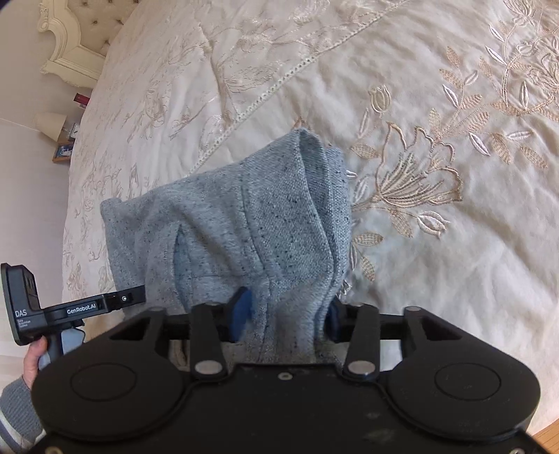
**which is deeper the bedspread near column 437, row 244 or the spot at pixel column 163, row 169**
spot at pixel column 163, row 169

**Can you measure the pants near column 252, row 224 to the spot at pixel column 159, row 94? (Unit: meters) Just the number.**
0.331

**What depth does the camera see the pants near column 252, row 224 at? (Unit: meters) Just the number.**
0.146

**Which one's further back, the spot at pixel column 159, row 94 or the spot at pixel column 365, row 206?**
spot at pixel column 159, row 94

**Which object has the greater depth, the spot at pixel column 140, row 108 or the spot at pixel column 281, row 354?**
spot at pixel column 140, row 108

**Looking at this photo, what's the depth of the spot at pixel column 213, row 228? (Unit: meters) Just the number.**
0.159

